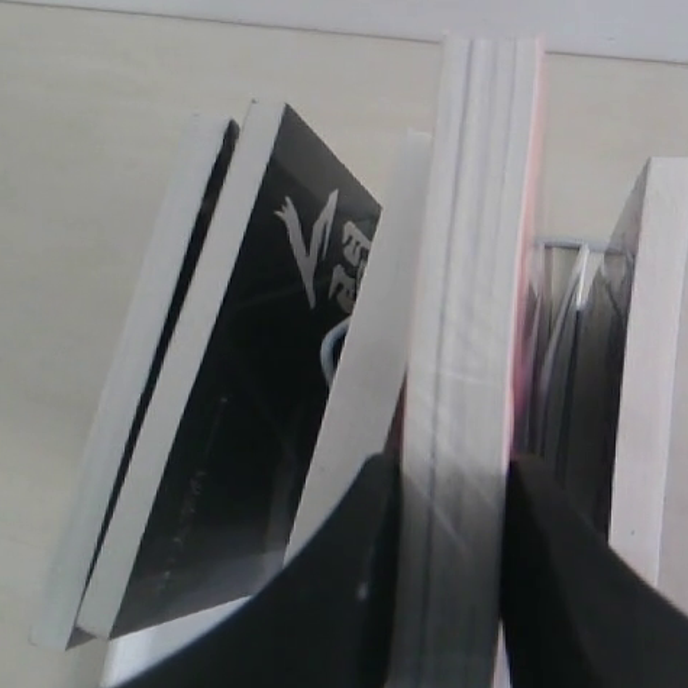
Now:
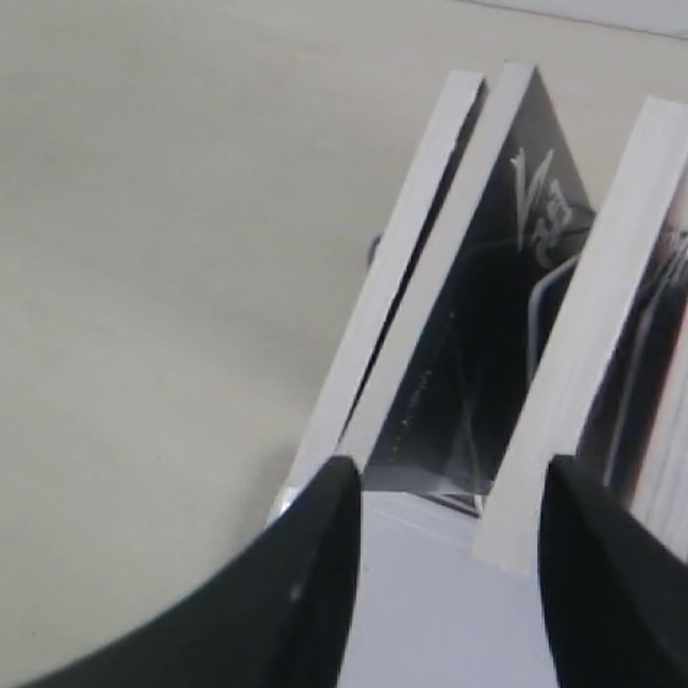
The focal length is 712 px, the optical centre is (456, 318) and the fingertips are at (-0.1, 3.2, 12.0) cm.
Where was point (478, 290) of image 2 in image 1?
[258, 362]
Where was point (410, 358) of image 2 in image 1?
[163, 473]
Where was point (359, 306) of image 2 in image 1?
[101, 409]
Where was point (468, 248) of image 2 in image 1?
[226, 314]
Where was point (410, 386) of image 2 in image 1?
[172, 501]
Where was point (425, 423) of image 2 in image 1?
[216, 521]
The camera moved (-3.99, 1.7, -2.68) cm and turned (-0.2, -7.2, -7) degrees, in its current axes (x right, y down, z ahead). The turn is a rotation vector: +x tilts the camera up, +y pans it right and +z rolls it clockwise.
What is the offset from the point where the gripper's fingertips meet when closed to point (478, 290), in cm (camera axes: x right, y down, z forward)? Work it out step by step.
Same point in image 1: (258, 362)
Lens distortion: small
Corrected for the turn = (258, 362) rotated by (0.2, 7.2, 7) degrees = (348, 340)
Shift in x = 348 − 478 = -130 px
Pixels from centre = 348 − 456 = -108 px
Depth = (focal length × move right − pixels from centre × move ahead) ÷ shift = (712 × (-3.99) − (-108) × (-2.68)) ÷ (-130) = (-2840.88 − 289.44) ÷ (-130) = -3130.32 ÷ (-130) = 24.1 cm
Right of the camera = (x − centre x) × depth ÷ focal length = (478 − 456) × 24.1 ÷ 712 = 0.7 cm
Down from the camera = (y − centre y) × depth ÷ focal length = (290 − 318) × 24.1 ÷ 712 = -0.9 cm
From the fingertips = (right, down, depth) − fingertips = (0.7, -0.9, 24.1) − (-0.1, 3.2, 12.0) = (0.8, -4.1, 12.1) cm
Between the fingers? no
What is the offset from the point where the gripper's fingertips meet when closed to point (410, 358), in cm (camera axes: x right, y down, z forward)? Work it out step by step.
Same point in image 1: (163, 473)
Lens distortion: small
Corrected for the turn = (163, 473) rotated by (0.2, 7.2, 7) degrees = (247, 434)
Shift in x = 247 − 410 = -163 px
Pixels from centre = 247 − 456 = -209 px
Depth = (focal length × move right − pixels from centre × move ahead) ÷ shift = (712 × (-3.99) − (-209) × (-2.68)) ÷ (-163) = (-2840.88 − 560.12) ÷ (-163) = -3401 ÷ (-163) = 20.9 cm
Right of the camera = (x − centre x) × depth ÷ focal length = (410 − 456) × 20.9 ÷ 712 = -1.4 cm
Down from the camera = (y − centre y) × depth ÷ focal length = (358 − 318) × 20.9 ÷ 712 = 1.2 cm
From the fingertips = (right, down, depth) − fingertips = (-1.4, 1.2, 20.9) − (-0.1, 3.2, 12.0) = (-1.3, -2.0, 8.9) cm
Between the fingers? no
